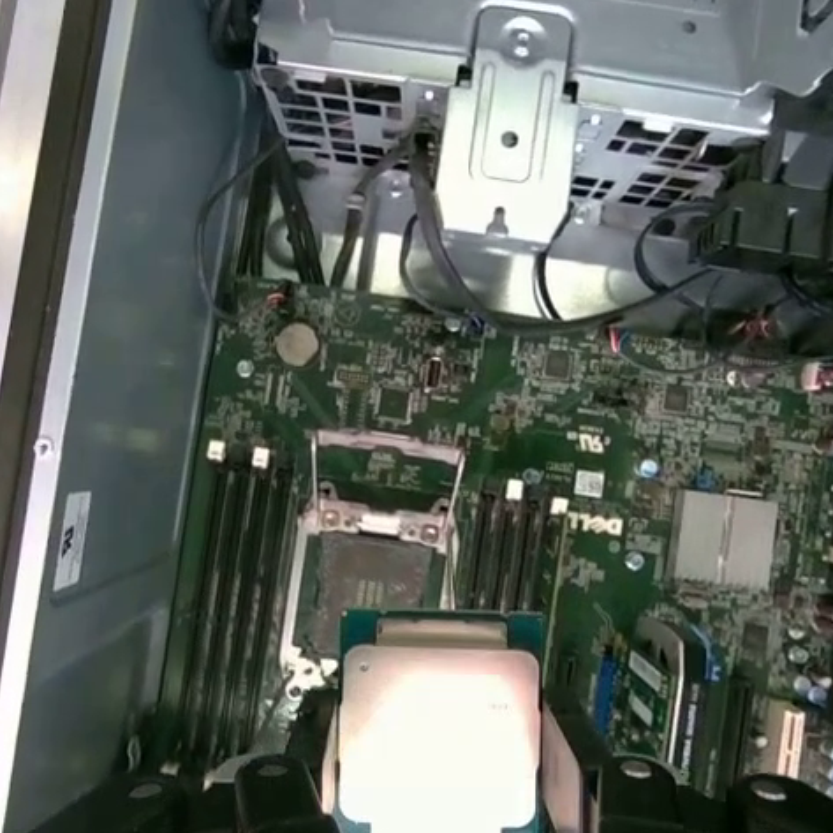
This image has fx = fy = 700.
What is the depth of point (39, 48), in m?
0.357
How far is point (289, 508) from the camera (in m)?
0.327
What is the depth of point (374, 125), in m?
0.297
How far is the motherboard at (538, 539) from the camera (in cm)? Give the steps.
Actual size: about 30.2 cm
Edge pixels: (187, 518), (827, 558)
Apparent size = sqrt((827 - 187)^2 + (558 - 518)^2) = 641 px
Distance from the camera = focal length * actual size / apparent size = 700 * 30.2 / 641 = 33.0 cm
